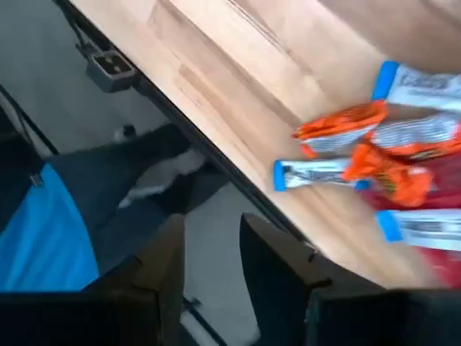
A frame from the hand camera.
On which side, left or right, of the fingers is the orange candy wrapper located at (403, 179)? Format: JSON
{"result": "right"}

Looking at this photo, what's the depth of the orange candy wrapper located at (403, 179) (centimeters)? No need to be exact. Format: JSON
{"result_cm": 26}

